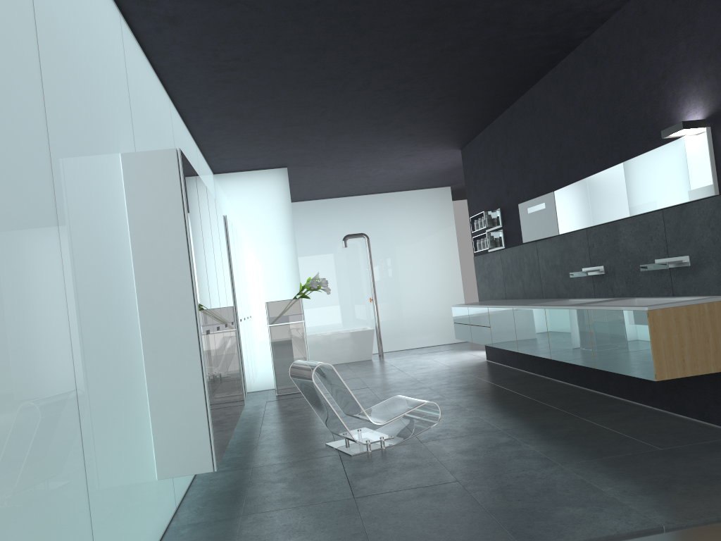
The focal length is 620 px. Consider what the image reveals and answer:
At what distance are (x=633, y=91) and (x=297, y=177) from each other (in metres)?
7.18

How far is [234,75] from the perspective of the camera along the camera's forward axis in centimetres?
631

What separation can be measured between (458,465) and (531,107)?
16.4ft

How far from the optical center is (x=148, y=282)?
13.8 ft

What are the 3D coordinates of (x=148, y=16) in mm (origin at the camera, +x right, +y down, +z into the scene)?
(-1654, -2091, 4881)

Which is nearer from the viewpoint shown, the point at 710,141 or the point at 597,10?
the point at 710,141

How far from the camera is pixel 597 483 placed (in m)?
4.14

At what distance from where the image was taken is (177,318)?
13.9ft

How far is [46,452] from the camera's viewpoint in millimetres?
2443

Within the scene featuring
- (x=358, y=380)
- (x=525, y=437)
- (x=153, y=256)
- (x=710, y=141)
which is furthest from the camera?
(x=358, y=380)

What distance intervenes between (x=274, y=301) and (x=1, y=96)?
759 centimetres

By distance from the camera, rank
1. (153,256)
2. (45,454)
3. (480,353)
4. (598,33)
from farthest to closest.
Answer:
(480,353) → (598,33) → (153,256) → (45,454)

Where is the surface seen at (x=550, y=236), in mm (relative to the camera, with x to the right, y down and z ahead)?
(2363, -595, 7775)

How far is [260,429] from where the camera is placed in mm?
7350

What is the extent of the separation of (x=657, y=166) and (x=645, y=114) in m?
0.53

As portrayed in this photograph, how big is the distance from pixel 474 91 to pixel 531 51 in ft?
4.04

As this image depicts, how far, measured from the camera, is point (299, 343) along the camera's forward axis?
32.7 ft

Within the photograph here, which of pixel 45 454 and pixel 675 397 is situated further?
pixel 675 397

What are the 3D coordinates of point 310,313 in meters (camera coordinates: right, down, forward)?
(-1.16, 0.68, 14.61)

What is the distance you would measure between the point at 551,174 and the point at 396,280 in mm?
7474

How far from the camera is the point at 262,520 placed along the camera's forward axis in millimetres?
4208

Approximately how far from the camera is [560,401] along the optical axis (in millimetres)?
6862

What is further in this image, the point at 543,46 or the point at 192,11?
the point at 543,46
